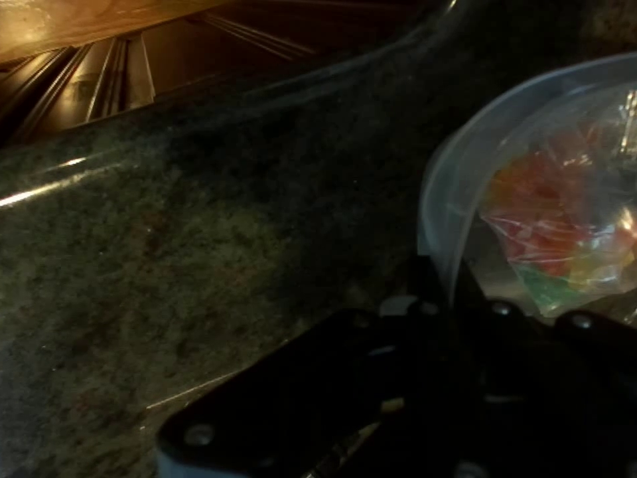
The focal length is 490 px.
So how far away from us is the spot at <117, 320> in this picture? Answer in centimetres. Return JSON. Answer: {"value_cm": 23.4}
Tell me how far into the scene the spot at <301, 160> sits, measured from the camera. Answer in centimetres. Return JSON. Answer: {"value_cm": 22.9}
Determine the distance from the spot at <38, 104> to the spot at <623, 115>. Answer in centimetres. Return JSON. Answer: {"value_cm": 44.6}
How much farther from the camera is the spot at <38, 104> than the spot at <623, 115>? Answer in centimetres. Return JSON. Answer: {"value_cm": 25.5}
